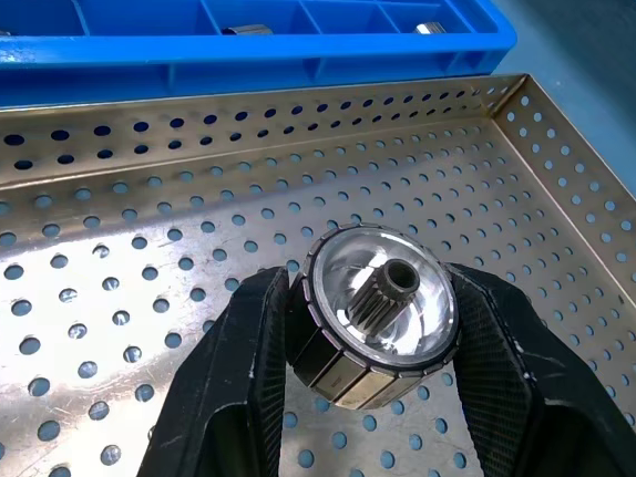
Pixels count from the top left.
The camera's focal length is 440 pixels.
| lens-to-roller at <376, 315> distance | 8.2 cm |
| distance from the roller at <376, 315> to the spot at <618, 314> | 24.6 cm |
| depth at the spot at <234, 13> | 22.6 cm |
